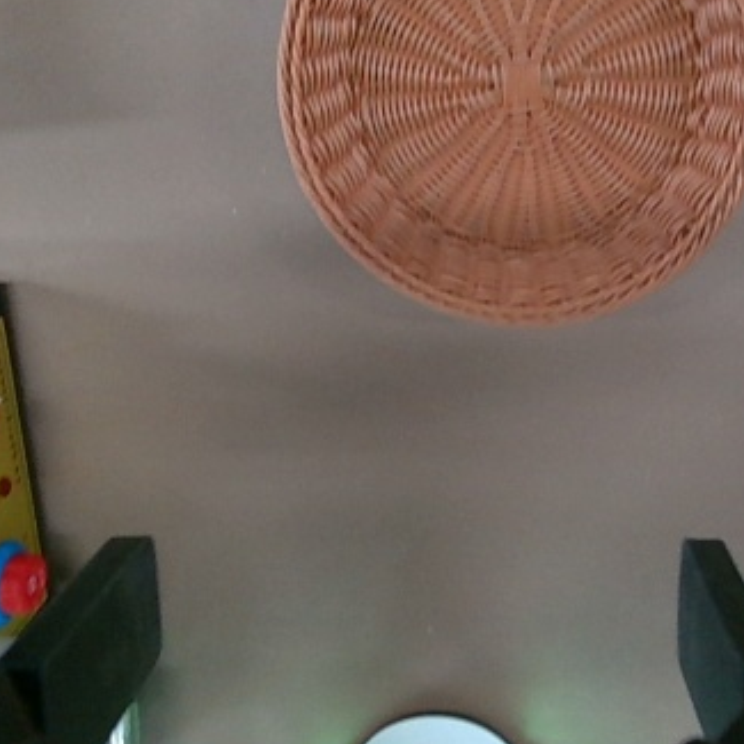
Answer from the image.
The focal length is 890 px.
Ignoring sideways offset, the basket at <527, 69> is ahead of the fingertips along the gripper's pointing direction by 16.7 inches.
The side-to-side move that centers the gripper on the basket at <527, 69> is 1.5 inches right.
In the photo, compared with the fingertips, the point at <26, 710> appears lower.
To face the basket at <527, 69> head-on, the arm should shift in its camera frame up.
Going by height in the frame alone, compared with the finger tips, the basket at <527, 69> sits higher.
